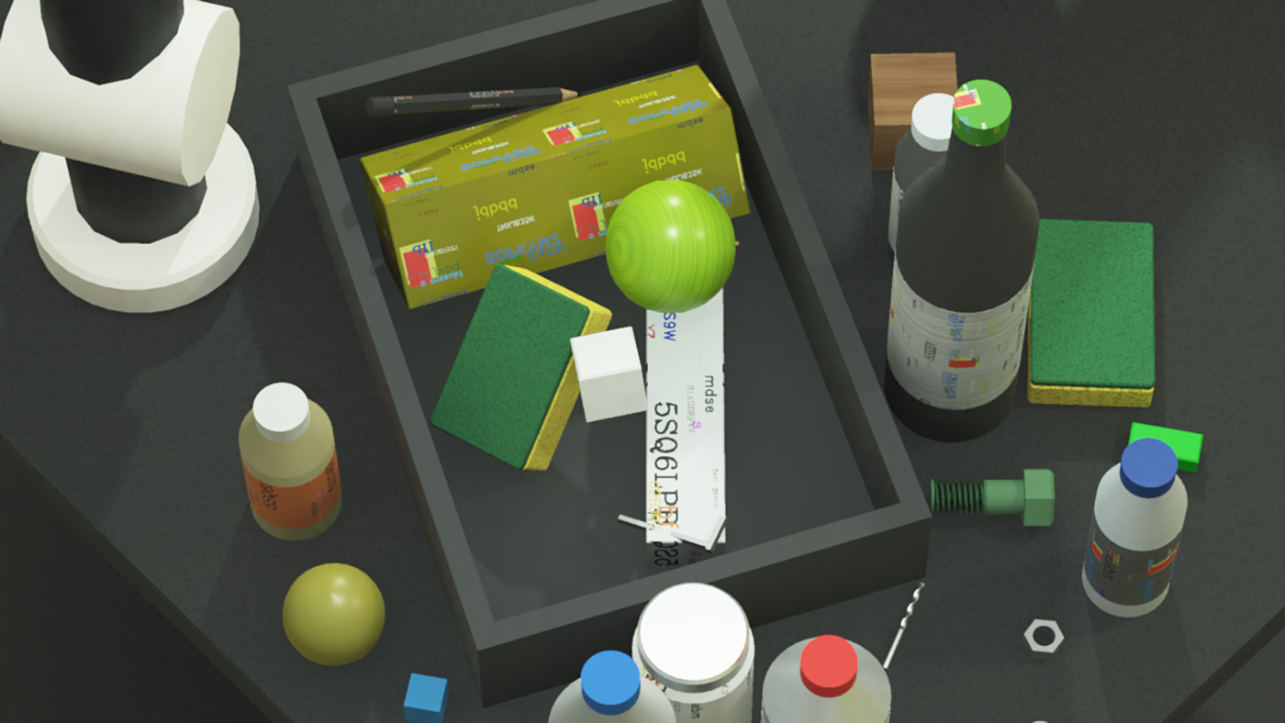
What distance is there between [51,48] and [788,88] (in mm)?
468

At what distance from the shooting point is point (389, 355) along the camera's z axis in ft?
7.941

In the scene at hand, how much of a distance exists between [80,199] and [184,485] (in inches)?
6.98

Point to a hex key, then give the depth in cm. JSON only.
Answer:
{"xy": [683, 538], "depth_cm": 240.3}

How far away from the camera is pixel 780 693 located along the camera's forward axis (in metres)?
2.283

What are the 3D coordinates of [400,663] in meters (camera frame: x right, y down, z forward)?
(-0.135, 0.168, 2.411)

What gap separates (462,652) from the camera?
2.414 m

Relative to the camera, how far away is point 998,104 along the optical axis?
2231 mm

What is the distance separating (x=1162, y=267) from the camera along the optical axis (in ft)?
8.304

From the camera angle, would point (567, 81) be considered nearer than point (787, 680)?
No

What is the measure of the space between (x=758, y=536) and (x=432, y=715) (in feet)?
0.704

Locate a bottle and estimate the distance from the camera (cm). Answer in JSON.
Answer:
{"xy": [826, 684], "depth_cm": 225.1}

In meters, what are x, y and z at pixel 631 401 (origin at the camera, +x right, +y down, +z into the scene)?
(-0.006, 0.022, 2.406)

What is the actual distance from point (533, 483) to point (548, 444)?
3.2cm

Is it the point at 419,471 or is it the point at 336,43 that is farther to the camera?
the point at 336,43

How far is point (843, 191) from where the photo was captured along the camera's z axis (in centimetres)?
255.8

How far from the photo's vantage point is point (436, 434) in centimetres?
247.7

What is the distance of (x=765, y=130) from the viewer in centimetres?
249.0
